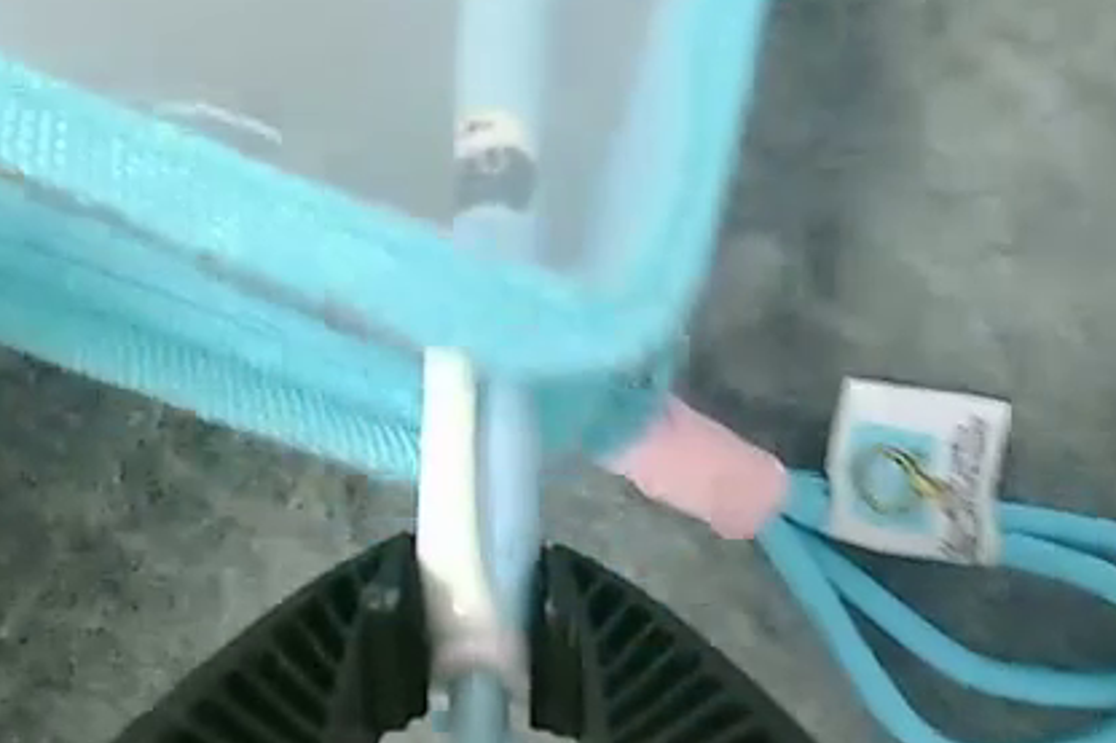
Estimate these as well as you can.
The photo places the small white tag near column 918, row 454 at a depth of 21.4cm.
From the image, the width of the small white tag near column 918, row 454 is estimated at 3.0cm.
